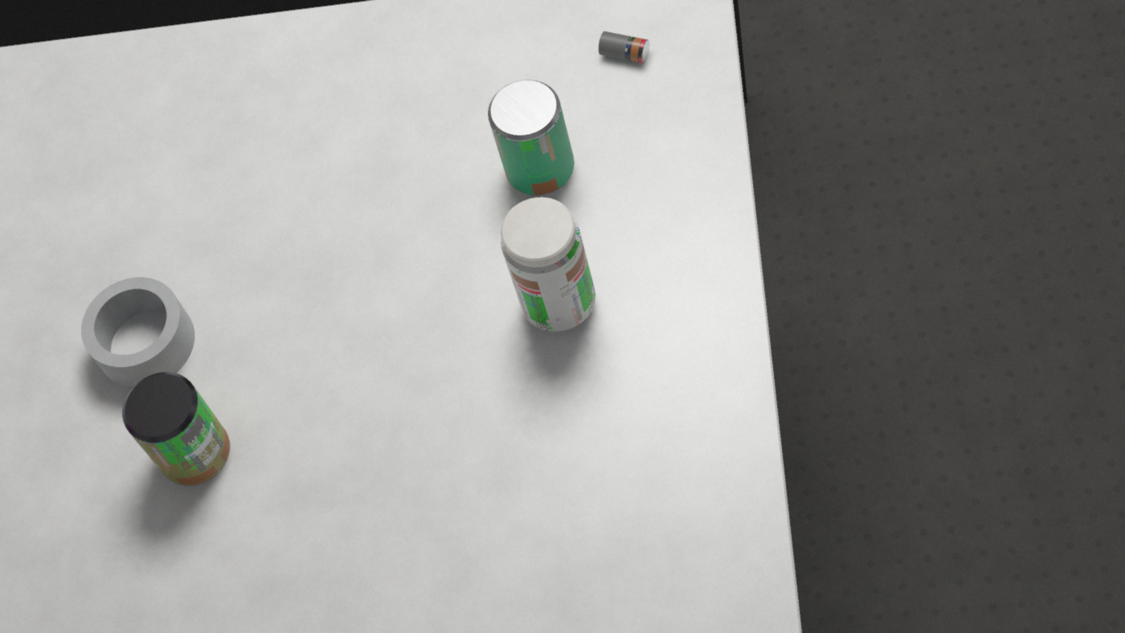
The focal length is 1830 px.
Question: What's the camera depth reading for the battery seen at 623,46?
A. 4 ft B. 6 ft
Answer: B

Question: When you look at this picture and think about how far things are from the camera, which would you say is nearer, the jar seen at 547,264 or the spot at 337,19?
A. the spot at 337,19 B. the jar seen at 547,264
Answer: B

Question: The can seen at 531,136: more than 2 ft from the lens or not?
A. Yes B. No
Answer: A

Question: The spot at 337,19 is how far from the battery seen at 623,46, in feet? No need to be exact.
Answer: 1 ft.

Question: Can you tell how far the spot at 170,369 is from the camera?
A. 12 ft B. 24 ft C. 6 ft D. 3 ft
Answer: C

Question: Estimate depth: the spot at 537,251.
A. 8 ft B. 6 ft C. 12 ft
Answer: B

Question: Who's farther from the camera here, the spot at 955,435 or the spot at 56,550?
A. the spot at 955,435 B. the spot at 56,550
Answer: A

